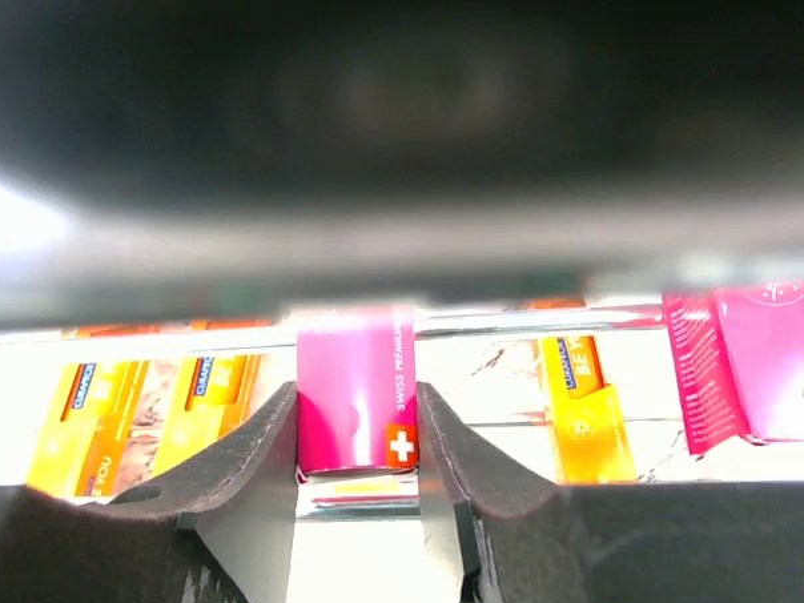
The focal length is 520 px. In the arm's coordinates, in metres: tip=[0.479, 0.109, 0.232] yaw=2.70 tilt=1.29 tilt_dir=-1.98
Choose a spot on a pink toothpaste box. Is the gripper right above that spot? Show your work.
Pink toothpaste box: at (356, 353)
Going straight down, the gripper lands at: (360, 391)
Error right in the picture ≈ 0.002 m
Error up in the picture ≈ 0.005 m
Picture right, in the arm's axes = (cos(yaw), sin(yaw)) = (cos(2.70), sin(2.70)) = (-0.904, 0.427)
Picture up, in the arm's axes = (-sin(yaw), cos(yaw)) = (-0.427, -0.904)
Move = error right × picture right + error up × picture up = 0.002 × (-0.904, 0.427) + 0.005 × (-0.427, -0.904) = (-0.004, -0.004) m
Goal = tip + move = (0.479, 0.109) + (-0.004, -0.004) = (0.475, 0.105) m
Distance to move = √((-0.004)² + (-0.004)²) = 0.006 m
Lined up (within 0.02 m)? 0.006 < 0.02, so yes
